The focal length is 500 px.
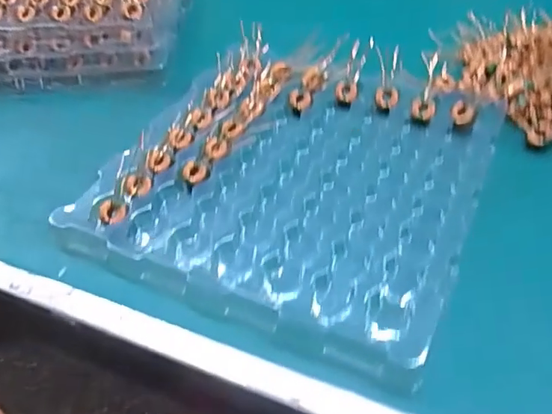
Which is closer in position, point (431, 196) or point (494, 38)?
point (431, 196)

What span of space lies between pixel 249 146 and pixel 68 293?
0.187m

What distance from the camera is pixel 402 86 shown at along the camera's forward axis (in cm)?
48.2

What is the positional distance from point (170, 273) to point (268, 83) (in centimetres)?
22.2

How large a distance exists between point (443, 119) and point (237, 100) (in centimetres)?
18.8

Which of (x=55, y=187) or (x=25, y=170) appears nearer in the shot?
(x=55, y=187)

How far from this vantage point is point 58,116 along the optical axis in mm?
516

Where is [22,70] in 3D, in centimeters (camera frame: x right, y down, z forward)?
(-27.2, -14.6, 54.0)

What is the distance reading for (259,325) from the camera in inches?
12.71

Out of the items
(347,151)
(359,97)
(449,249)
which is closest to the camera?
(449,249)

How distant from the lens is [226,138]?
444 millimetres

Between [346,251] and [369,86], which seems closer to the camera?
[346,251]

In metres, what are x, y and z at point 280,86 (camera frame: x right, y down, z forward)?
(0.005, -0.115, 0.479)

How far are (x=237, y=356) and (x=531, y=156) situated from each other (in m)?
0.294

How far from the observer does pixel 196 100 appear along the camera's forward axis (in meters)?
0.470

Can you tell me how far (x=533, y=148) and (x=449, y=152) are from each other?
0.236ft

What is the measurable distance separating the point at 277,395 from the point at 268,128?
240 mm

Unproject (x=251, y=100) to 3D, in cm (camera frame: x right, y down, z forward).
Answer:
(-2.3, -9.9, 46.8)

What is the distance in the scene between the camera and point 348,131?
0.457 meters

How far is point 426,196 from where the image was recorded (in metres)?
0.391

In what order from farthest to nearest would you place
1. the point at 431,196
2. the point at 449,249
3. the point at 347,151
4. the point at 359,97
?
the point at 359,97
the point at 347,151
the point at 431,196
the point at 449,249

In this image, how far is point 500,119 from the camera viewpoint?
44.2 cm

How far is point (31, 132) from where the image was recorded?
0.506 m
